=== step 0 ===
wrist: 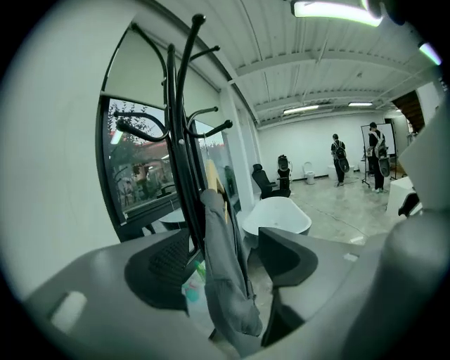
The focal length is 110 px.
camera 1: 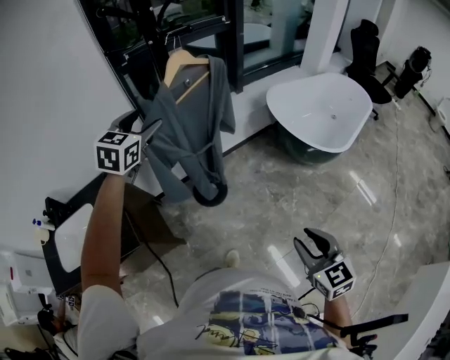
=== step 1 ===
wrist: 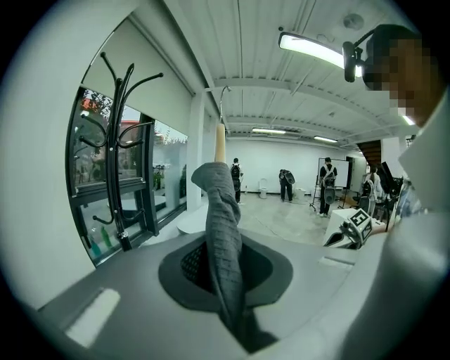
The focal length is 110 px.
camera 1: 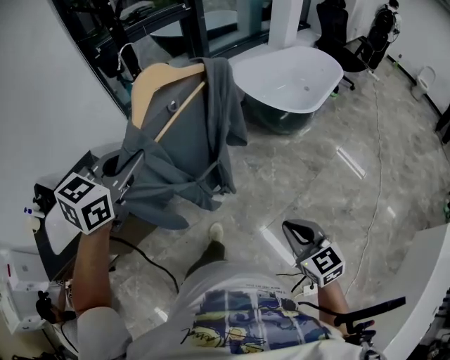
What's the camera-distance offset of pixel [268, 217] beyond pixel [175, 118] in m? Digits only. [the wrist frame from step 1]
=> 1.29
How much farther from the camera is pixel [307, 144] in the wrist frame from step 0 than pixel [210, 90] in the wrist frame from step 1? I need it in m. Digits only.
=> 1.72
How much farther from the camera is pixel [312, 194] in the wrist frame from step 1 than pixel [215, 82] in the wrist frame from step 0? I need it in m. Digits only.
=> 2.86
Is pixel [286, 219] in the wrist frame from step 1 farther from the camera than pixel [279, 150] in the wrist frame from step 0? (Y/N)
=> N
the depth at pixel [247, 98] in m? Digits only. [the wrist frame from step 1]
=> 2.06
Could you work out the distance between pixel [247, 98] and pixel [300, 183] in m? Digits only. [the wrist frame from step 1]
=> 4.15
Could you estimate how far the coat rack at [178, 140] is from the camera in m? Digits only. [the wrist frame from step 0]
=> 0.21
